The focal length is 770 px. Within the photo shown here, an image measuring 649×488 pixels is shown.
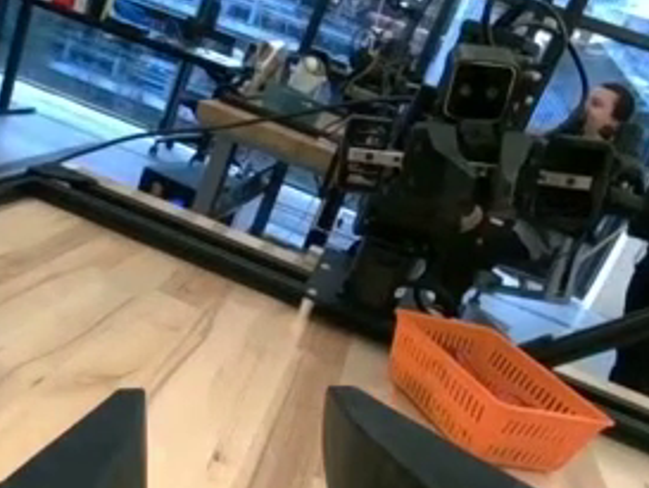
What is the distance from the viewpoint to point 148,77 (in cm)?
404.3

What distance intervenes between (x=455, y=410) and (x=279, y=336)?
160mm

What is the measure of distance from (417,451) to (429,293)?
2.286ft

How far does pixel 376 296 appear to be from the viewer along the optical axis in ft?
2.517

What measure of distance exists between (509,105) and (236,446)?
0.320 m

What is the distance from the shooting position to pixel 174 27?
3945 mm

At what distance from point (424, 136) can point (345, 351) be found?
22.1cm

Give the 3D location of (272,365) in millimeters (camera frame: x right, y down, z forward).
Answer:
(-43, 96, 609)

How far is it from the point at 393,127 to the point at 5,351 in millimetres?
324

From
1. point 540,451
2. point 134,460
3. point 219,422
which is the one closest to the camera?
point 134,460

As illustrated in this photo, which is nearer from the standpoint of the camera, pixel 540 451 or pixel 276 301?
pixel 540 451

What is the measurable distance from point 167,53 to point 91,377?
3.512m

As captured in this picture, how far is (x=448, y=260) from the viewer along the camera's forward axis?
758 mm

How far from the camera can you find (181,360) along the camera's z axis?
0.553m

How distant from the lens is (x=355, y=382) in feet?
2.114

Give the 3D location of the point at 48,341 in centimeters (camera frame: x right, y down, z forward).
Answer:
(-18.7, 6.6, 49.8)

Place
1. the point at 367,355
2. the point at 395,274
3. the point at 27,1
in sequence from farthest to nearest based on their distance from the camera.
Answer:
1. the point at 27,1
2. the point at 395,274
3. the point at 367,355

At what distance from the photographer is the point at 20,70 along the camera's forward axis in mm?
4101

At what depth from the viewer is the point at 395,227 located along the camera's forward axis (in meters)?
0.756

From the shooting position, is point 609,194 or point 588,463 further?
point 588,463

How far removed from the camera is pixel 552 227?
0.606 m

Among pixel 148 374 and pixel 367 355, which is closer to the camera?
pixel 148 374

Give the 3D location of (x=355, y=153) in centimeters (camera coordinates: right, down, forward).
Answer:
(2.0, -6.7, 59.6)
